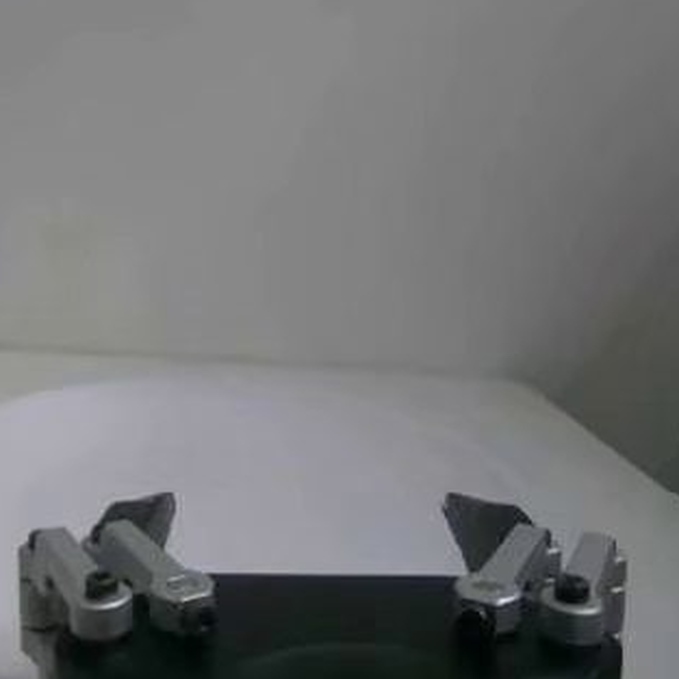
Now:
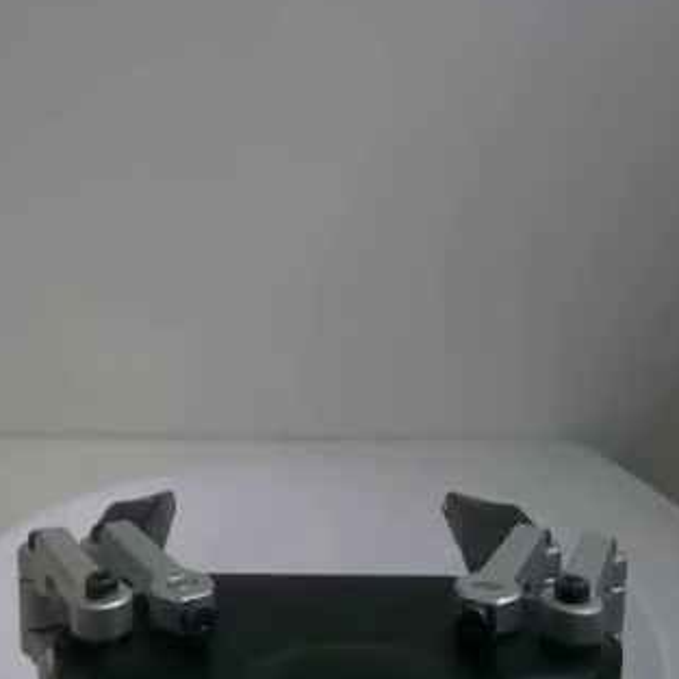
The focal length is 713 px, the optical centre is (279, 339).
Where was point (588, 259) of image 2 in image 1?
[539, 199]
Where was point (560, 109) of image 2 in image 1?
[523, 45]
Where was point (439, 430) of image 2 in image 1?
[382, 360]
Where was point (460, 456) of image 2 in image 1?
[400, 385]
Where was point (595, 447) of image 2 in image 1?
[531, 384]
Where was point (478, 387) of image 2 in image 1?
[422, 319]
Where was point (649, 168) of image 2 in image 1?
[605, 111]
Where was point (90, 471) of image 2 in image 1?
[33, 380]
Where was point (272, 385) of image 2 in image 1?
[221, 306]
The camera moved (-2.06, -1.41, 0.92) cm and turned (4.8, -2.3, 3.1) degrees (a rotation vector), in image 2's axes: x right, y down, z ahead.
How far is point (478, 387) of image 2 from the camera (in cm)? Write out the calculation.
Same point in image 1: (422, 319)
Lens distortion: small
Without the rotation = (422, 319) rotated by (-4.8, 2.3, -3.1) degrees = (452, 370)
Parallax in x = 452 - 478 = -26 px
Pixels from centre = 452 - 279 = 173 px
Depth = (focal length × move right - pixels from centre × move ahead) / parallax = (713 × (-2.06) - 173 × 0.92) / (-26) = (-1468.78 - 159.16) / (-26) = -1627.94 / (-26) = 62.6 cm
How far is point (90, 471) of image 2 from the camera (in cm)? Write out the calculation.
Same point in image 1: (33, 380)
Lens distortion: small
Without the rotation = (33, 380) rotated by (-4.8, 2.3, -3.1) degrees = (67, 452)
Parallax in x = 67 - 90 = -23 px
Pixels from centre = 67 - 279 = -212 px
Depth = (focal length × move right - pixels from centre × move ahead) / parallax = (713 × (-2.06) - (-212) × 0.92) / (-23) = (-1468.78 - (-195.04)) / (-23) = -1273.74 / (-23) = 55.4 cm
